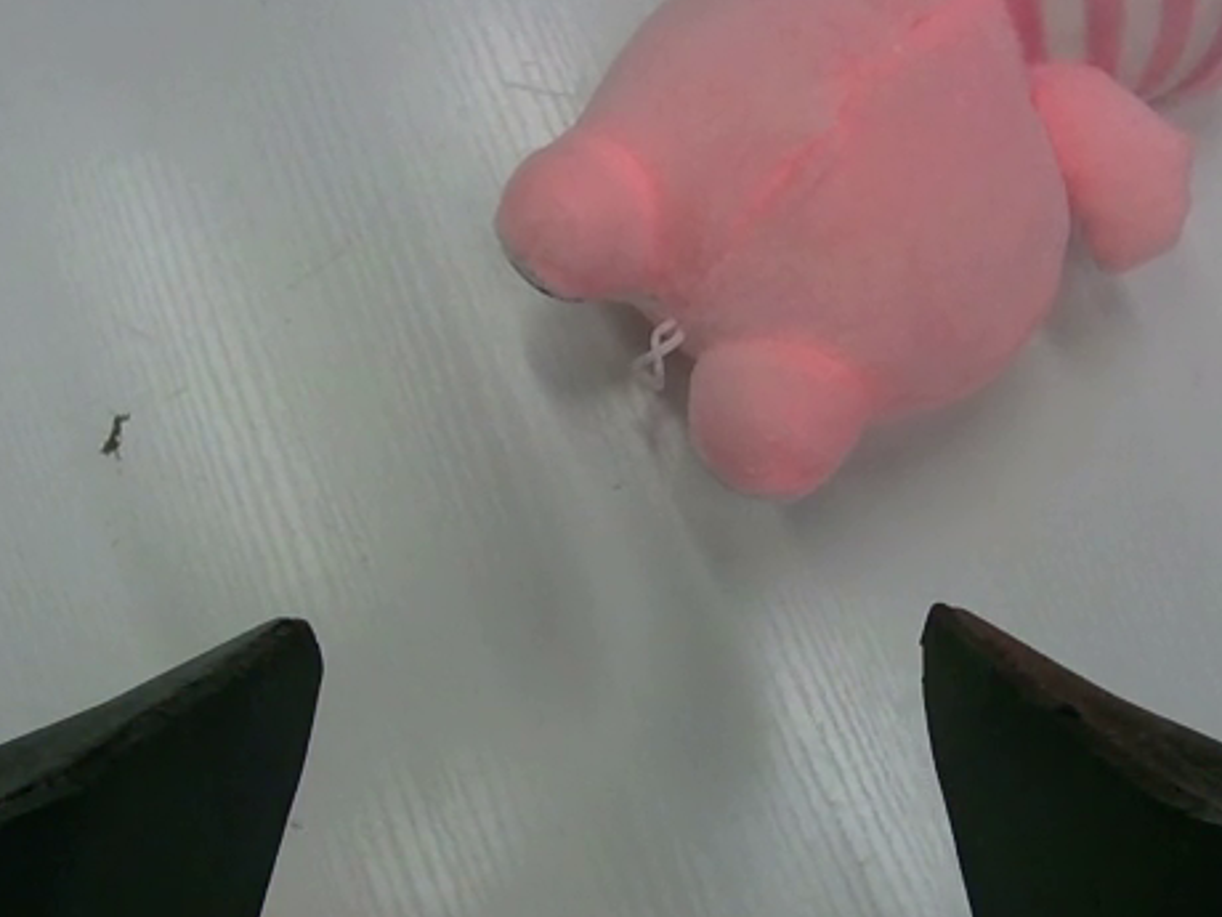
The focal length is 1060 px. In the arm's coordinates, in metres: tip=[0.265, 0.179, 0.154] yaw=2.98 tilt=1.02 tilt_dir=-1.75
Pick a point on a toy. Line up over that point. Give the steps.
Toy: at (835, 168)
Spot straight below the gripper: (624, 645)
Gap right in the picture ≈ 0.044 m
Gap up in the picture ≈ 0.094 m
Picture right, in the arm's axes = (cos(yaw), sin(yaw)) = (cos(2.98), sin(2.98)) = (-0.987, 0.161)
Picture up, in the arm's axes = (-sin(yaw), cos(yaw)) = (-0.161, -0.987)
Move = gap right × picture right + gap up × picture up = 0.044 × (-0.987, 0.161) + 0.094 × (-0.161, -0.987) = (-0.059, -0.086) m
New position = tip + move = (0.265, 0.179) + (-0.059, -0.086) = (0.206, 0.093) m
Length of the move = √((-0.059)² + (-0.086)²) = 0.104 m
Lined up already (within 0.02 m)? 0.104 ≥ 0.02, so no
